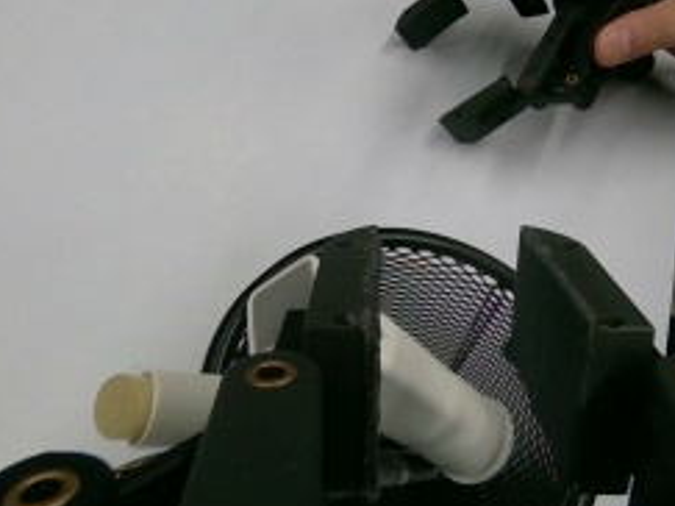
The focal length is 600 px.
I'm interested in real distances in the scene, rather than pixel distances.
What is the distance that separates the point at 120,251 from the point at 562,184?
0.219 m

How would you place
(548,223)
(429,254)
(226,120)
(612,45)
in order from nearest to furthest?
1. (429,254)
2. (612,45)
3. (548,223)
4. (226,120)

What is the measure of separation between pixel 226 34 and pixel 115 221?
0.144m

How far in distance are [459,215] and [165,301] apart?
0.463 feet

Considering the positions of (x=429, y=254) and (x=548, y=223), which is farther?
(x=548, y=223)

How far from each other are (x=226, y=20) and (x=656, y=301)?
0.949 feet

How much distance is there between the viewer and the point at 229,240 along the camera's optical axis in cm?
27.7

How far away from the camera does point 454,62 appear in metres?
0.360

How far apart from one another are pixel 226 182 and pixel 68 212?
71 mm

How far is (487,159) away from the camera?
1.033 feet

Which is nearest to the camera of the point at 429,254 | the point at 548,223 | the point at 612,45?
the point at 429,254

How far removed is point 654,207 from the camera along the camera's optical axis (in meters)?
0.303

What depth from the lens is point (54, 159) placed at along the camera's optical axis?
298 millimetres

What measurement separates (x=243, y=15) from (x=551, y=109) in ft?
0.643

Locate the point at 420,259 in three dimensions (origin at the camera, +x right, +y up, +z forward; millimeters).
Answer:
(23, -2, 161)

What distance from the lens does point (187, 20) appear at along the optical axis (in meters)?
0.366

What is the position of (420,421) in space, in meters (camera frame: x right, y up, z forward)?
(0.017, -0.035, 0.124)

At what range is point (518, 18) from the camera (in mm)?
388

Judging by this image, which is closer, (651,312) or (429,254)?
(429,254)

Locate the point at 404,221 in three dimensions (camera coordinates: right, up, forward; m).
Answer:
(0.033, 0.015, 0.288)

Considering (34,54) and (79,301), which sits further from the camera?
(34,54)

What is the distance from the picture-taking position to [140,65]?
0.340 meters

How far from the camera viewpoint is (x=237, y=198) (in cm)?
29.1
